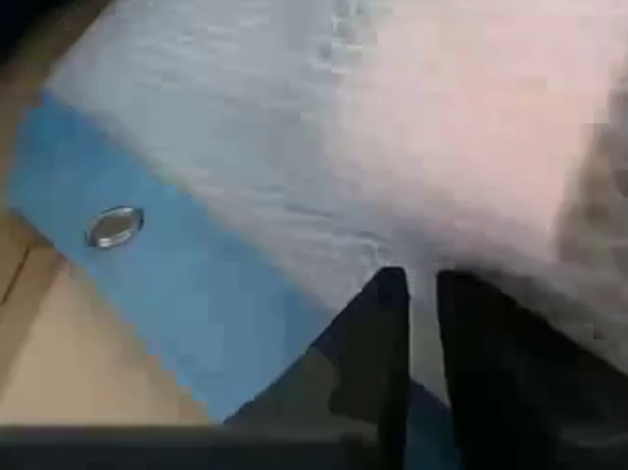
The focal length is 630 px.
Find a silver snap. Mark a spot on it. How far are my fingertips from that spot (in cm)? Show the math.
Where the fingertips would meet: at (425, 292), depth ≈ 11.0 cm
Silver snap: at (116, 228), depth ≈ 14.1 cm
Forward = object depth − fingertip depth = 14.1 − 11.0 = 3.1 cm
Right of the fingertips ≈ -6.7 cm
Down from the fingertips ≈ -0.9 cm
Total distance = √(forward² + right² + down²) = √(3.1² + (-6.7)² + (-0.9)²) = 7.4 cm
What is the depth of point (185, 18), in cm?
15.6
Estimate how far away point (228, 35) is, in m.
0.148
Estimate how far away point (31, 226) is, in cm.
15.5
